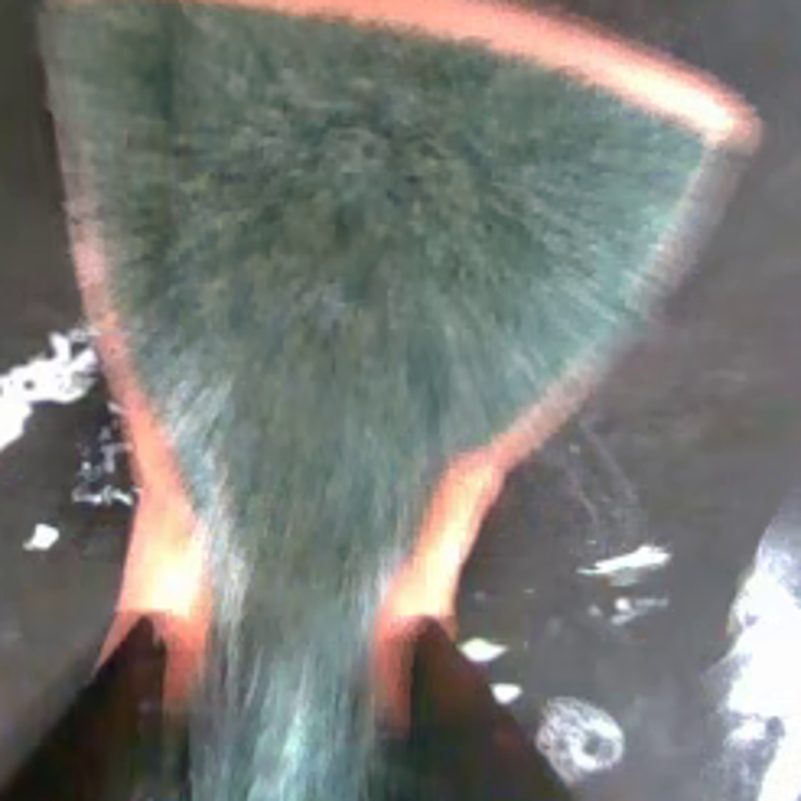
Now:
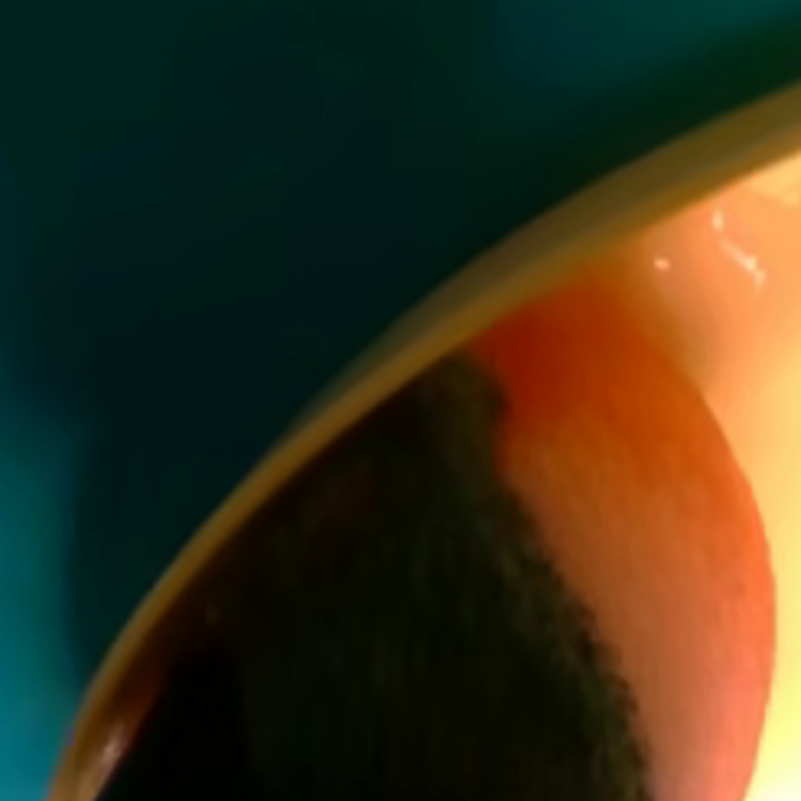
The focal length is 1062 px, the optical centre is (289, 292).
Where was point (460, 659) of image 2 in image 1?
moved
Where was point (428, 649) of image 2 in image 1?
moved
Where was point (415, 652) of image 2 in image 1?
moved
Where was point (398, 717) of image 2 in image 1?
on the gripper
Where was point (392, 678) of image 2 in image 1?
on the gripper
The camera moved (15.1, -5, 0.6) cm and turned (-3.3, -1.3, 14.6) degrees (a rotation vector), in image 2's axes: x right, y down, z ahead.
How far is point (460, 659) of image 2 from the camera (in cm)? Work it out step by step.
In image 1: it moved, so can't triangulate
Estimated depth ≈ 8.1 cm
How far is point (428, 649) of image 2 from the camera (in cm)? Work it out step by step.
In image 1: it moved, so can't triangulate
Estimated depth ≈ 8.0 cm
